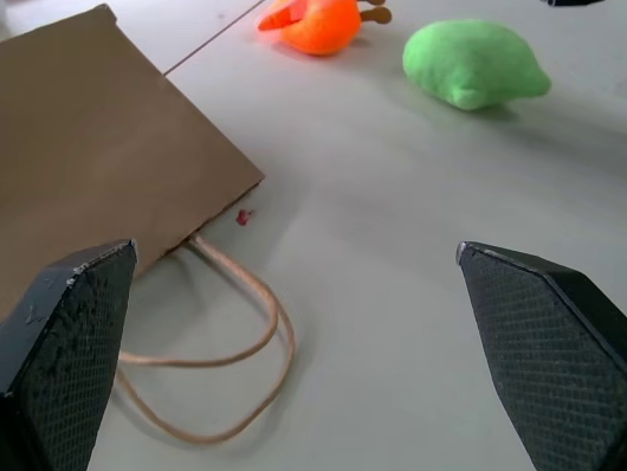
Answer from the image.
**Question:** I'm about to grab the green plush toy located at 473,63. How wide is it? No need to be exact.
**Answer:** The breadth of the green plush toy located at 473,63 is about 10 cm.

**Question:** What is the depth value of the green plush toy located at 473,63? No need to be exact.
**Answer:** The green plush toy located at 473,63 appears at a camera distance of 34 cm.

